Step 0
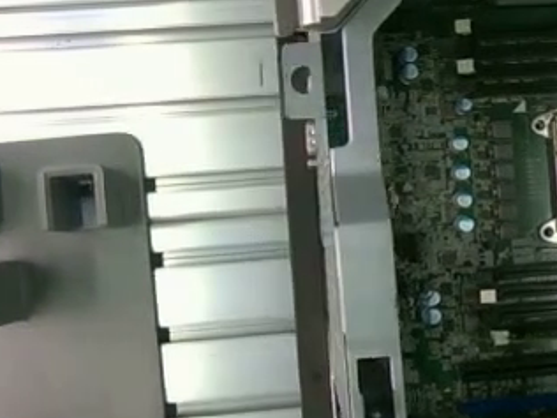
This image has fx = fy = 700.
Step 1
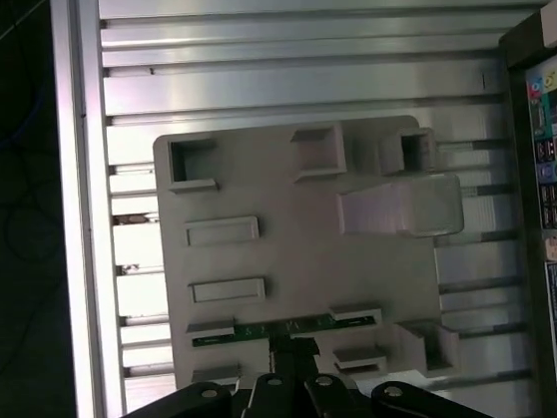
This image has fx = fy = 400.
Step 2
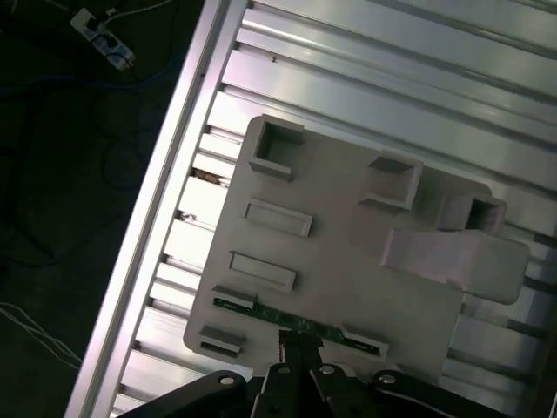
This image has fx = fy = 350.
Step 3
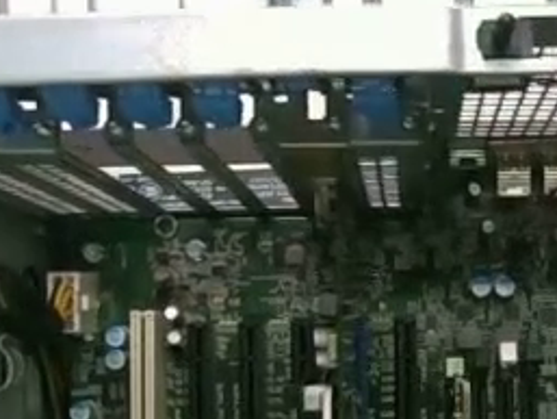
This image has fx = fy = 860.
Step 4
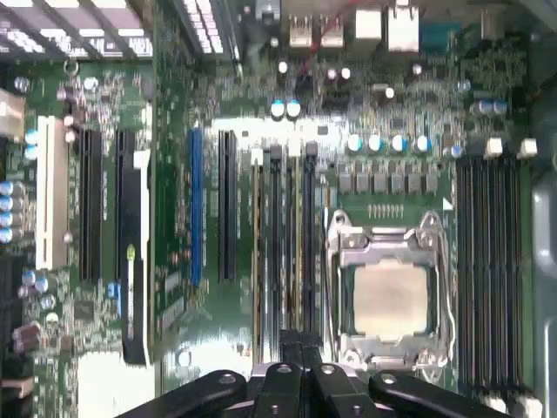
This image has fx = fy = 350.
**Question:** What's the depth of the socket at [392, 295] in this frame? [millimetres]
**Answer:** 201 millimetres

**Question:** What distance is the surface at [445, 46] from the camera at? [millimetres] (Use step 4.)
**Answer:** 210 millimetres

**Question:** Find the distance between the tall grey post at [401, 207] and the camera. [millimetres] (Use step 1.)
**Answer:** 187 millimetres

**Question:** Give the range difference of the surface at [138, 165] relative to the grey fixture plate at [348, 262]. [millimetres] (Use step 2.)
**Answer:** 833 millimetres

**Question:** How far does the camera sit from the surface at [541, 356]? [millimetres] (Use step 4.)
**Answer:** 203 millimetres

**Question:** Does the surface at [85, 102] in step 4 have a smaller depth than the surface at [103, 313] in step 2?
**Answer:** yes

